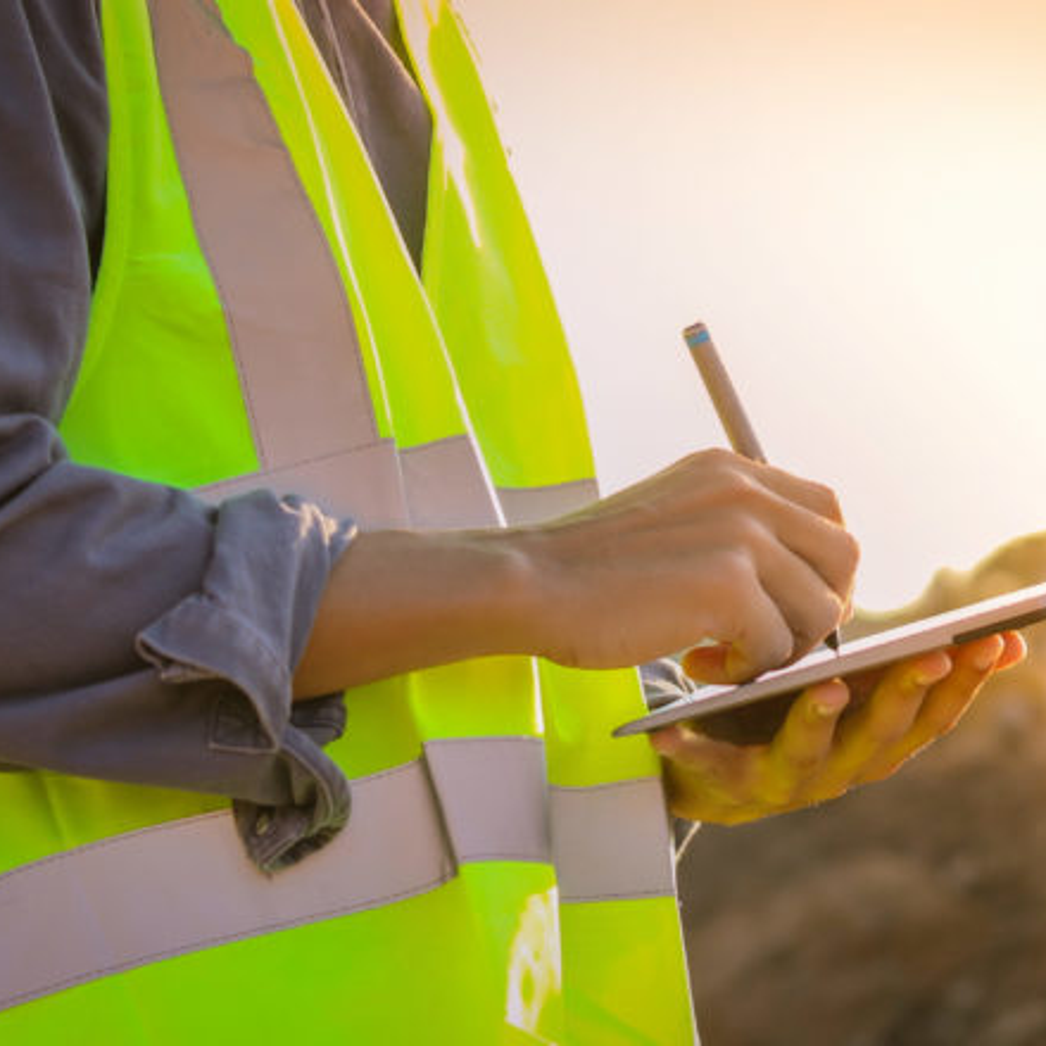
What's the end-to-end length of the stylus in cm? Round it. Number only.
16
How far should the jaws open to grab the stylus in cm? Round it. Number only.
1
Depth reading at the tablet at column 880, row 650 in cm? Round it. Number only.
95
